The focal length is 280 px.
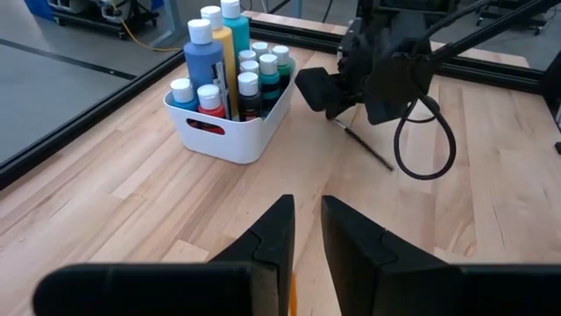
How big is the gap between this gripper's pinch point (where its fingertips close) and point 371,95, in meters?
0.236

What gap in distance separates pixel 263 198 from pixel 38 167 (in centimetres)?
32.4

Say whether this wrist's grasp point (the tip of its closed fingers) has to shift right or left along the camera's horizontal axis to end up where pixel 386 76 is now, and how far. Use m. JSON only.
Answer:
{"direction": "right", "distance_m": 0.095}

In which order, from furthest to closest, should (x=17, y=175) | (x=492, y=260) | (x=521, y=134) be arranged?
(x=521, y=134), (x=17, y=175), (x=492, y=260)

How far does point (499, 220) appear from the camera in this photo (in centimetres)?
35.3

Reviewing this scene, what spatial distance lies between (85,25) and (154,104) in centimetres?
315.3

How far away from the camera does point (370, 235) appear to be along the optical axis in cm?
7.1

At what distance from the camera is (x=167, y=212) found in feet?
1.147

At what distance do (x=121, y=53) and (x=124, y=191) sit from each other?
2705 mm

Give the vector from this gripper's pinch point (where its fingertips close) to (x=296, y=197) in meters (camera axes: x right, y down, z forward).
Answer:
(0.008, 0.029, 0.262)

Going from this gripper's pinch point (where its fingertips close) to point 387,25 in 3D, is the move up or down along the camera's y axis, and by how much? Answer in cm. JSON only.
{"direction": "up", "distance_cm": 16.1}

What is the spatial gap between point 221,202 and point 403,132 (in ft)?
1.039

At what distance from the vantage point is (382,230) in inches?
2.93

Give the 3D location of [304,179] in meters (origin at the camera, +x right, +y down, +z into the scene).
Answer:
(0.030, 0.026, 0.394)

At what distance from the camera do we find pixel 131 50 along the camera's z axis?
2.608 meters

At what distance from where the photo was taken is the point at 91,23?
8.896ft

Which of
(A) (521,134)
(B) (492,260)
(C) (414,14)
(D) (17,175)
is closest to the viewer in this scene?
(C) (414,14)

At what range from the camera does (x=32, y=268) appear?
11.67 inches

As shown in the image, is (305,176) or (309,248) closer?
(309,248)

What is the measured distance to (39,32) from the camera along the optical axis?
2.813 meters

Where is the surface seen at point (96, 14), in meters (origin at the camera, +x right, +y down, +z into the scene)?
(-1.819, -1.429, 2.747)

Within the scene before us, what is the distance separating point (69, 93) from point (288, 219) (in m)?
2.603

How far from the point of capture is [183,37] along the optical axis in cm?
282.8

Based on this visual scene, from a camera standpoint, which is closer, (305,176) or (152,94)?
(305,176)

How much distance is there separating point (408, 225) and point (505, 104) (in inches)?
15.29

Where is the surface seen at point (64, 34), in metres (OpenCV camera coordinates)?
(-2.176, -1.254, 2.797)

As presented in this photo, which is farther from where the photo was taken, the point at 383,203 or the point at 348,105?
the point at 348,105
